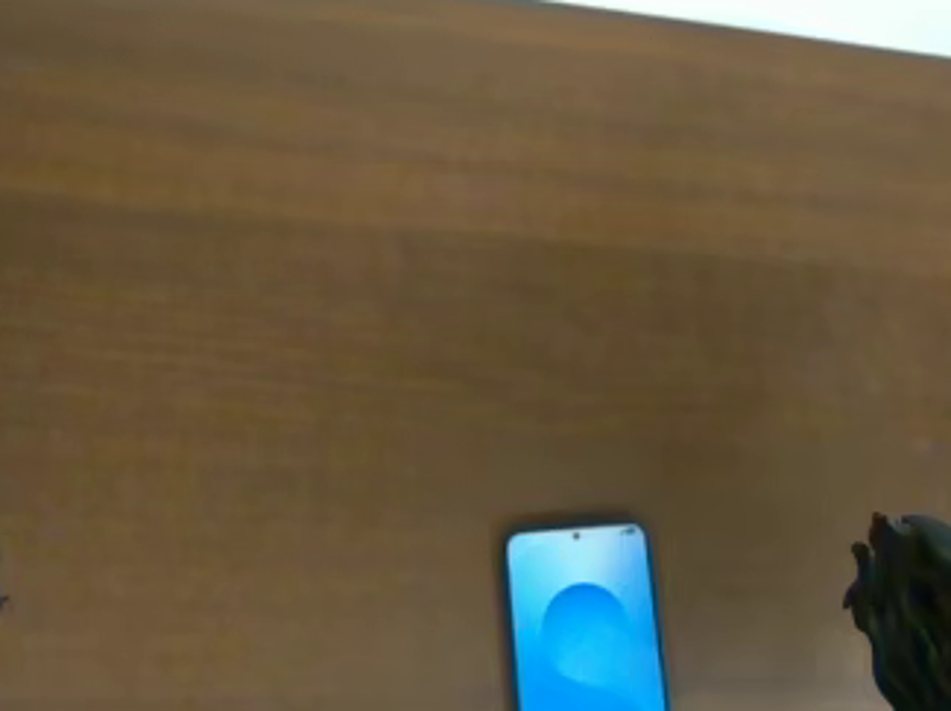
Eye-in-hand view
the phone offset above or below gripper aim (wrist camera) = 29.9 cm down
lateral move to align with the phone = 6.8 cm to the right
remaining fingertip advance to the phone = 27.2 cm
